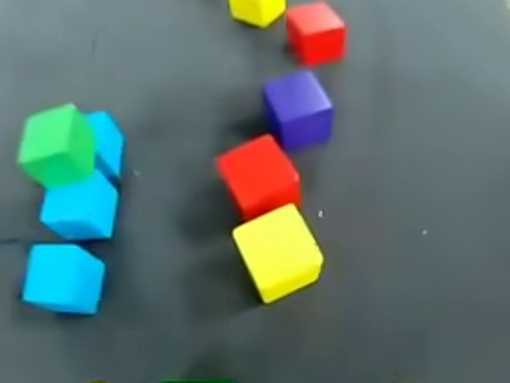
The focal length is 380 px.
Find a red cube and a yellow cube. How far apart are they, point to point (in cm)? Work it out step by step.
Red cube: at (259, 177), depth ≈ 17.7 cm
Yellow cube: at (275, 243), depth ≈ 16.5 cm
Difference across the image ≈ 3.2 cm
Depth difference = 17.7 - 16.5 = 1.2 cm
Distance = √(difference across the image² + depth difference²) = √(3.2² + 1.2²) = 3.4 cm
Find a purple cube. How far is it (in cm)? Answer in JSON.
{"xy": [299, 110], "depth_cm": 18.7}
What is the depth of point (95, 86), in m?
0.255
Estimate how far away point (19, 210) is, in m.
0.226
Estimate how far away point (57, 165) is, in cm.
17.1
